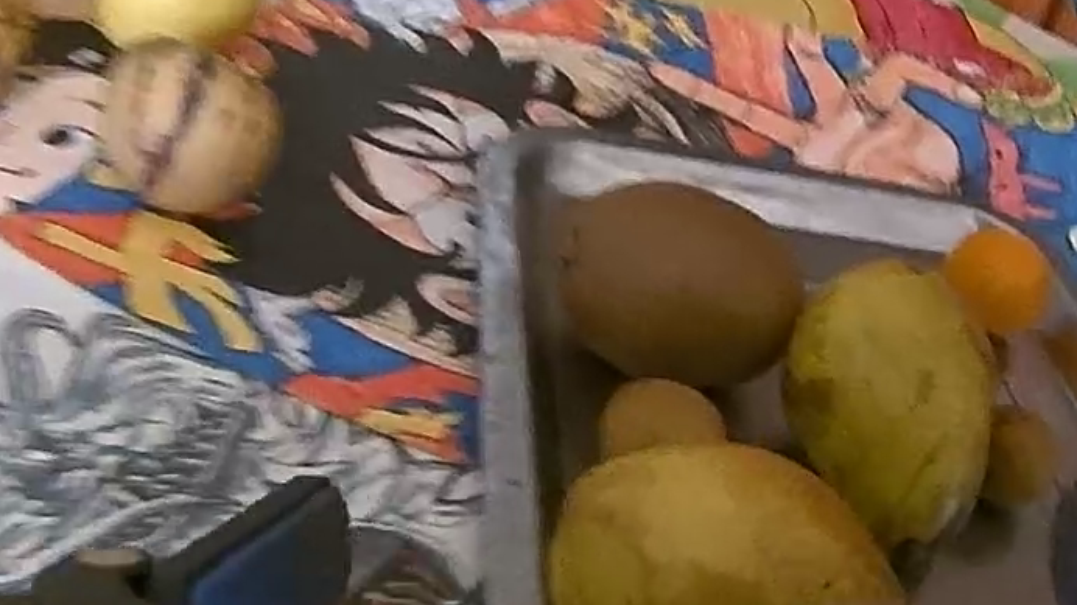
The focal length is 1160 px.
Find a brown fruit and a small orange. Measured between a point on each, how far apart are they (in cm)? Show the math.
Brown fruit: at (685, 283), depth ≈ 28.2 cm
Small orange: at (999, 276), depth ≈ 35.9 cm
Difference across the image ≈ 9.9 cm
Depth difference = 35.9 - 28.2 = 7.7 cm
Total distance = √(difference across the image² + depth difference²) = √(9.9² + 7.7²) = 12.5 cm
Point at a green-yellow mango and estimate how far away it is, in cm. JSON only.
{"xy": [887, 400], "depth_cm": 26.2}
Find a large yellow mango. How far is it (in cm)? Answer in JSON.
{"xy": [732, 587], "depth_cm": 19.2}
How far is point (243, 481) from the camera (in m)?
0.22
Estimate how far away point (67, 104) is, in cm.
31.2
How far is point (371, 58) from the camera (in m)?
0.40
